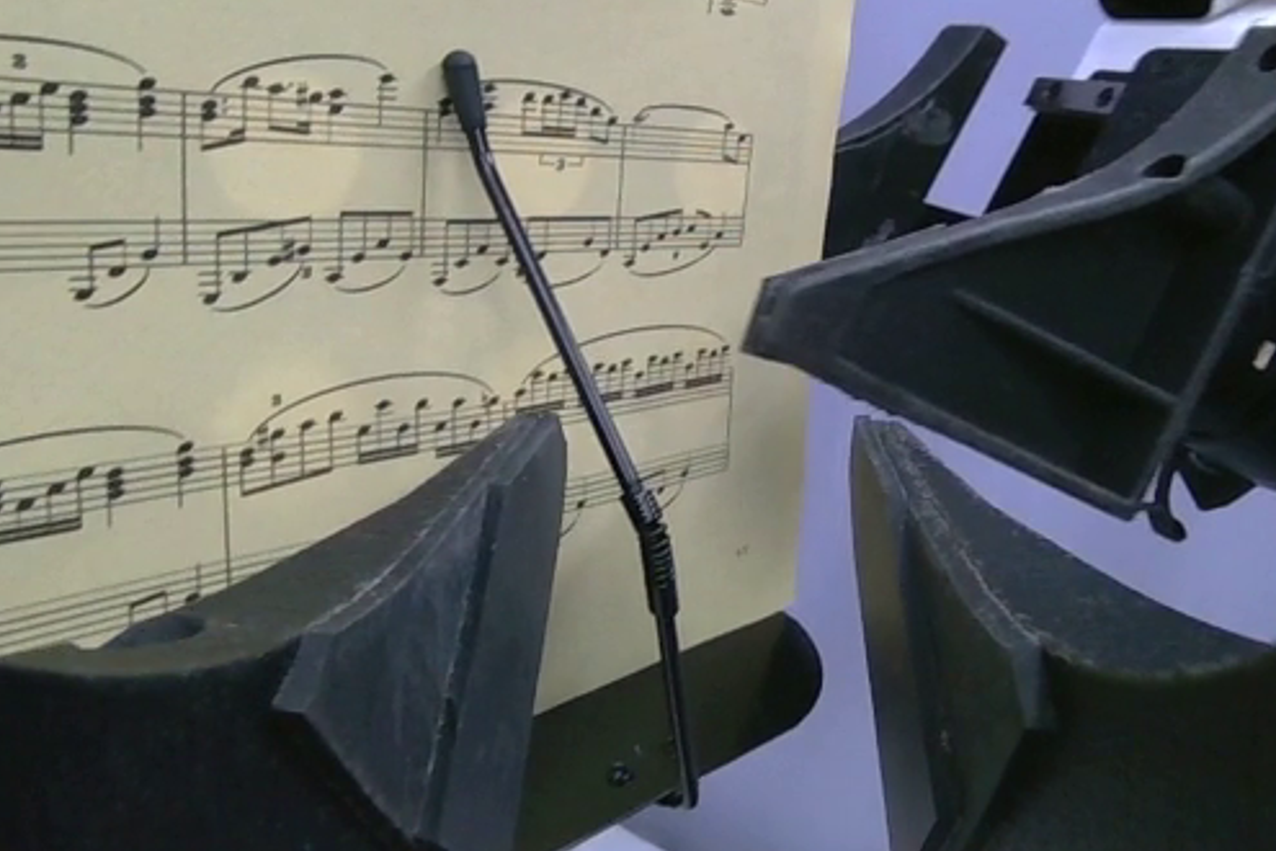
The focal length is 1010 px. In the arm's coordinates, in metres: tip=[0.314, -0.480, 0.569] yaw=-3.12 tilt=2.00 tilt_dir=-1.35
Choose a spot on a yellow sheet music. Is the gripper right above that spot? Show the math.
Yellow sheet music: pixel (222, 303)
Spot straight below the gripper: (544, 786)
Gap right in the picture ≈ -0.071 m
Gap up in the picture ≈ 0.002 m
Picture right, in the arm's axes = (cos(yaw), sin(yaw)) = (cos(-3.12), sin(-3.12)) = (-1.000, -0.022)
Picture up, in the arm's axes = (-sin(yaw), cos(yaw)) = (0.022, -1.000)
Move = gap right × picture right + gap up × picture up = -0.071 × (-1.000, -0.022) + 0.002 × (0.022, -1.000) = (0.071, 0.000) m
Target = tip + move = (0.314, -0.480) + (0.071, 0.000) = (0.385, -0.480) m
Distance to move = √(0.071² + 0.000²) = 0.071 m
Lined up (within 0.02 m)? 0.071 ≥ 0.02, so no
